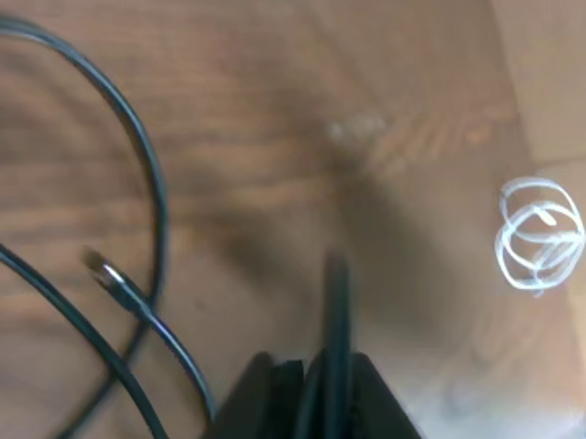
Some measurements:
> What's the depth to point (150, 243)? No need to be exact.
roughly 0.24 m
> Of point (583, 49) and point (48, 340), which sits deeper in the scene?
point (583, 49)
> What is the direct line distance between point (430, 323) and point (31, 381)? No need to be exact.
roughly 0.32 m
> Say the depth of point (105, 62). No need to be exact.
roughly 0.24 m
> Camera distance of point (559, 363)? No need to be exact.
roughly 0.72 m
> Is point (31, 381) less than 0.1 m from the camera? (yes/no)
no
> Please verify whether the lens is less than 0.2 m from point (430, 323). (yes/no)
no
